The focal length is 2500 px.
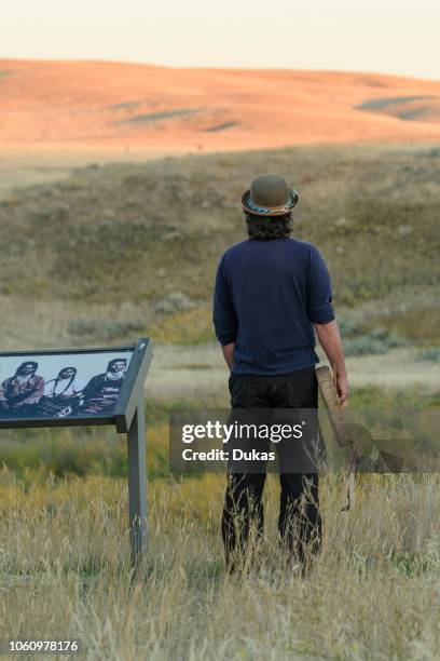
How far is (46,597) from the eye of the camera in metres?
11.4

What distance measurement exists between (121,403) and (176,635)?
1.48 m

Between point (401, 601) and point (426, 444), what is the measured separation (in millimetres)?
15985

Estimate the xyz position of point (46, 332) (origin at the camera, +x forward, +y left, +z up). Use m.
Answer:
(78.25, 5.42, -0.05)

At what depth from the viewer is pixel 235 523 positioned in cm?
1212

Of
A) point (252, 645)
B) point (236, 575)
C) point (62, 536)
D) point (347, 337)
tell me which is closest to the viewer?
point (252, 645)

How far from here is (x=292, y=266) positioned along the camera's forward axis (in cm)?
1207

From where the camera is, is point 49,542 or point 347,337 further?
point 347,337

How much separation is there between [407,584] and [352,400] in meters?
28.0

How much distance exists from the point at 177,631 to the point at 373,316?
210 feet

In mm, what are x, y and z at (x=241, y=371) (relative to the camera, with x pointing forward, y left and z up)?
(12250, -103, -198)

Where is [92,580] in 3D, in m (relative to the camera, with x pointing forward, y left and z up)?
(12.84, 0.66, -1.28)

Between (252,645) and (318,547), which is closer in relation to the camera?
(252,645)

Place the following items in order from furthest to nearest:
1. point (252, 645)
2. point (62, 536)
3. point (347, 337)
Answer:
point (347, 337) → point (62, 536) → point (252, 645)

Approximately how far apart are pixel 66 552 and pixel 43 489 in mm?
7929

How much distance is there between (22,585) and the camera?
11789 millimetres

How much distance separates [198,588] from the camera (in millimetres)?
12906

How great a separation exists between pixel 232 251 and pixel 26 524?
2352mm

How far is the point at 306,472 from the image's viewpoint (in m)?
12.3

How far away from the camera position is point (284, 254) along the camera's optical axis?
1209 cm

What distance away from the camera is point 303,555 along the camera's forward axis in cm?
1233

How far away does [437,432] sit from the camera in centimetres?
2756

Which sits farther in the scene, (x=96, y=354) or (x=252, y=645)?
(x=96, y=354)
